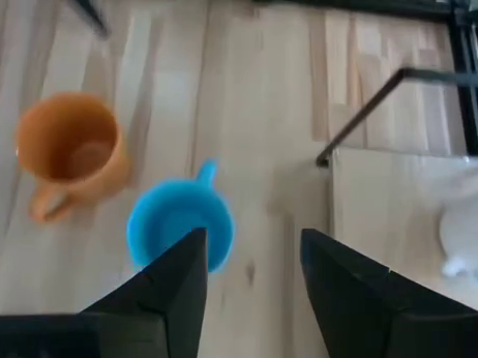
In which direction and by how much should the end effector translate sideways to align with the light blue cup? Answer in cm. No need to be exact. It's 6 centimetres to the left.
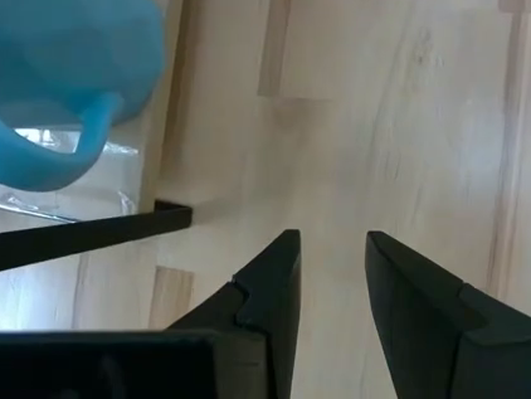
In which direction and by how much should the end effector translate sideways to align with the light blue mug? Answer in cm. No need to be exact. It's 8 centimetres to the left.
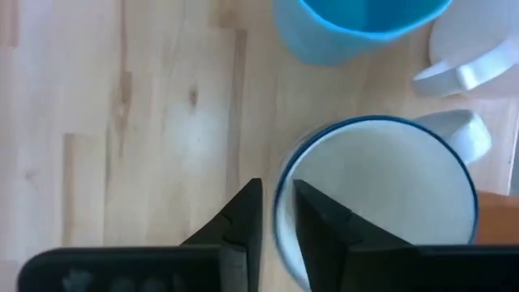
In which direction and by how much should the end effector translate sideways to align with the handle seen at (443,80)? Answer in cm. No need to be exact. It's 9 centimetres to the right.
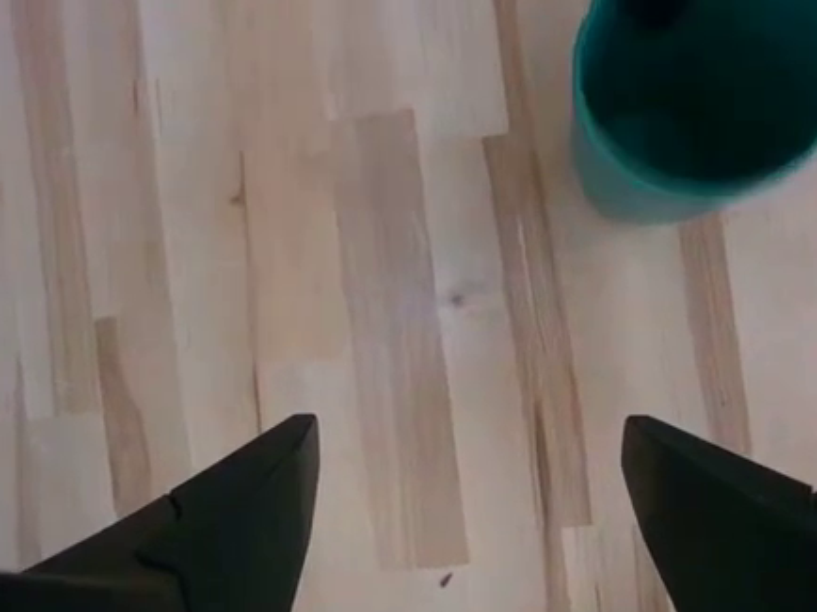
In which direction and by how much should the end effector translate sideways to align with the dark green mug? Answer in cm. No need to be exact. It's 10 centimetres to the right.
